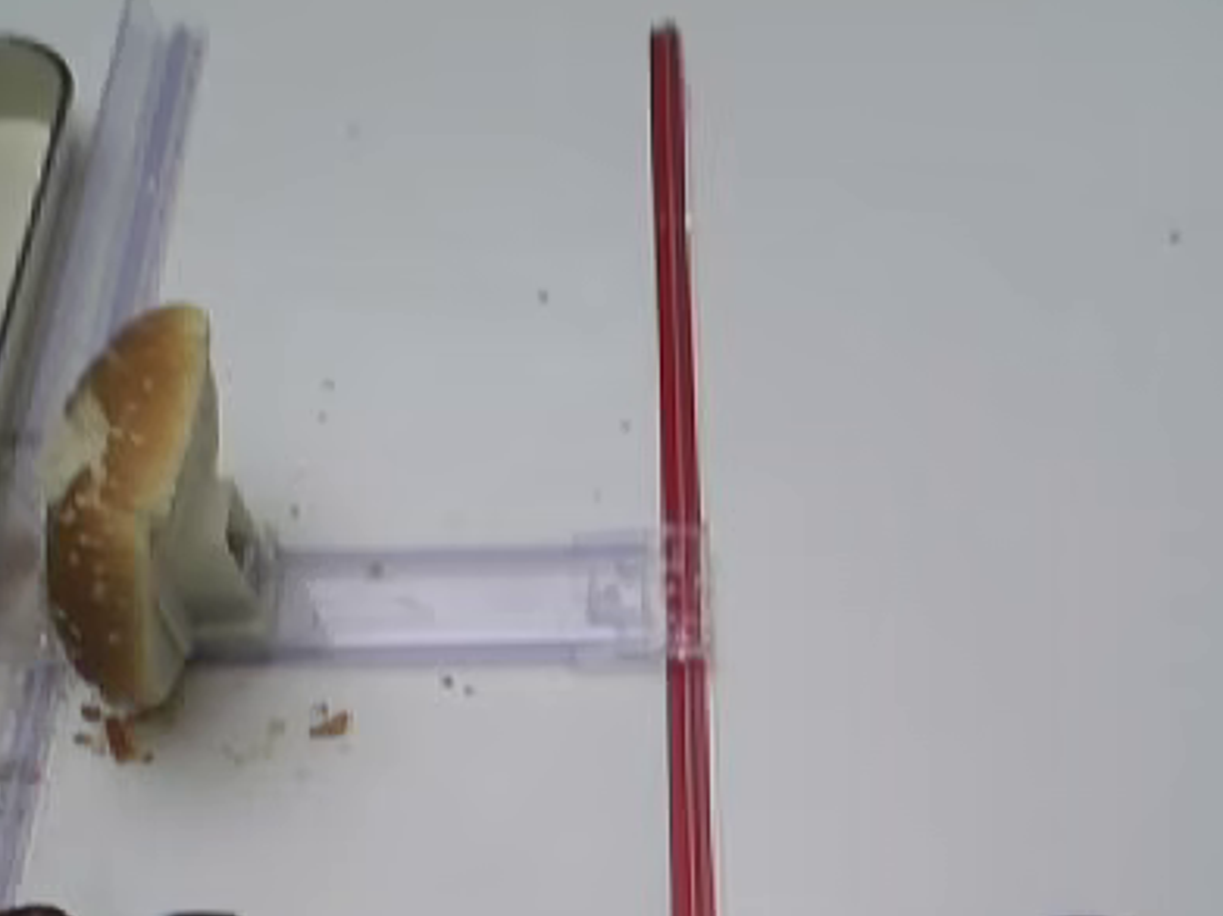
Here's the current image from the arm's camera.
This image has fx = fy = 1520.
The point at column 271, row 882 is 0.0 cm above the work surface.
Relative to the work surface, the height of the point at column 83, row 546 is 7.4 cm.
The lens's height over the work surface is 33.8 cm.
